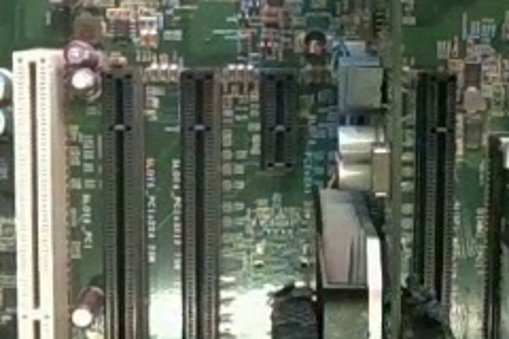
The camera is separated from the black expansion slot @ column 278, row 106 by 21.9 cm.
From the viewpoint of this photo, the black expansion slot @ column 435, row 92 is 21.9 cm away.
